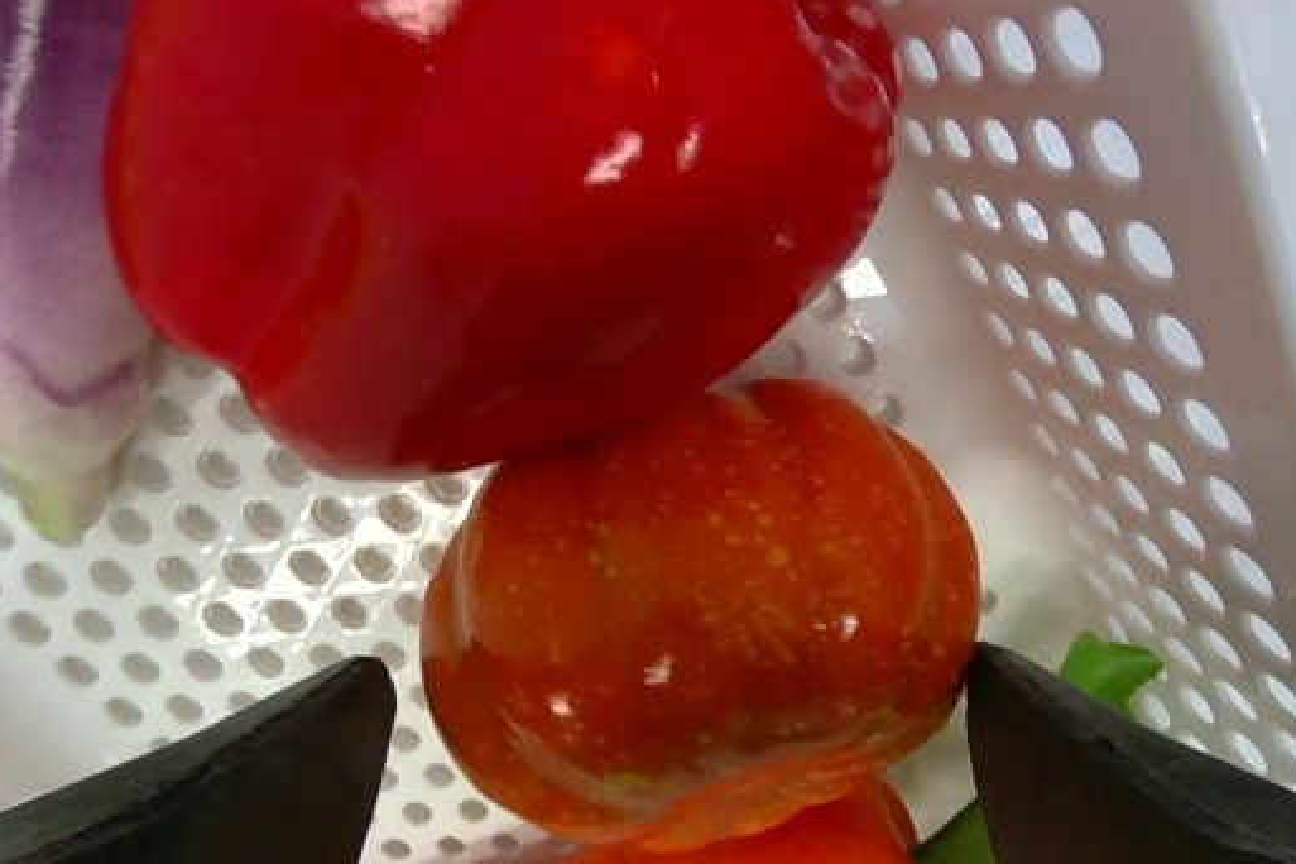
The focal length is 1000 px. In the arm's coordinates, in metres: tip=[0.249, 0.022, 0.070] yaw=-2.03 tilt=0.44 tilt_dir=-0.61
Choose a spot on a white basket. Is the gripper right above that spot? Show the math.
White basket: pixel (1112, 299)
Spot straight below the gripper: (675, 676)
Error right in the image ≈ 0.053 m
Error up in the image ≈ 0.057 m
Image right, in the arm's axes = (cos(yaw), sin(yaw)) = (cos(-2.03), sin(-2.03)) = (-0.443, -0.896)
Image up, in the arm's axes = (-sin(yaw), cos(yaw)) = (0.896, -0.443)
Move = error right × image right + error up × image up = 0.053 × (-0.443, -0.896) + 0.057 × (0.896, -0.443) = (0.028, -0.073) m
Goal = tip + move = (0.249, 0.022) + (0.028, -0.073) = (0.277, -0.051) m
Distance to move = √(0.028² + (-0.073)²) = 0.078 m
Lined up (within 0.02 m)? 0.078 ≥ 0.02, so no
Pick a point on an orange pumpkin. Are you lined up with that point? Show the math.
Orange pumpkin: pixel (701, 615)
Spot straight below the gripper: (675, 676)
Error right in the image ≈ 0.003 m
Error up in the image ≈ 0.024 m
Image right, in the arm's axes = (cos(yaw), sin(yaw)) = (cos(-2.03), sin(-2.03)) = (-0.443, -0.896)
Image up, in the arm's axes = (-sin(yaw), cos(yaw)) = (0.896, -0.443)
Move = error right × image right + error up × image up = 0.003 × (-0.443, -0.896) + 0.024 × (0.896, -0.443) = (0.020, -0.013) m
Goal = tip + move = (0.249, 0.022) + (0.020, -0.013) = (0.269, 0.009) m
Distance to move = √(0.020² + (-0.013)²) = 0.024 m
Lined up (within 0.02 m)? 0.024 ≥ 0.02, so no
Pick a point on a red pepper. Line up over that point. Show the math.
Red pepper: pixel (478, 193)
Spot straight below the gripper: (675, 676)
Error right in the image ≈ -0.018 m
Error up in the image ≈ 0.072 m
Image right, in the arm's axes = (cos(yaw), sin(yaw)) = (cos(-2.03), sin(-2.03)) = (-0.443, -0.896)
Image up, in the arm's axes = (-sin(yaw), cos(yaw)) = (0.896, -0.443)
Move = error right × image right + error up × image up = -0.018 × (-0.443, -0.896) + 0.072 × (0.896, -0.443) = (0.072, -0.016) m
Goal = tip + move = (0.249, 0.022) + (0.072, -0.016) = (0.321, 0.006) m
Distance to move = √(0.072² + (-0.016)²) = 0.074 m
Lined up to begin with (within 0.02 m)? 0.074 ≥ 0.02, so no
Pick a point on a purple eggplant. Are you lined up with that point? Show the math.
Purple eggplant: pixel (11, 21)
Spot straight below the gripper: (675, 676)
Error right in the image ≈ -0.070 m
Error up in the image ≈ 0.088 m
Image right, in the arm's axes = (cos(yaw), sin(yaw)) = (cos(-2.03), sin(-2.03)) = (-0.443, -0.896)
Image up, in the arm's axes = (-sin(yaw), cos(yaw)) = (0.896, -0.443)
Move = error right × image right + error up × image up = -0.070 × (-0.443, -0.896) + 0.088 × (0.896, -0.443) = (0.110, 0.024) m
Goal = tip + move = (0.249, 0.022) + (0.110, 0.024) = (0.359, 0.046) m
Distance to move = √(0.110² + 0.024²) = 0.113 m
Lined up (within 0.02 m)? 0.113 ≥ 0.02, so no
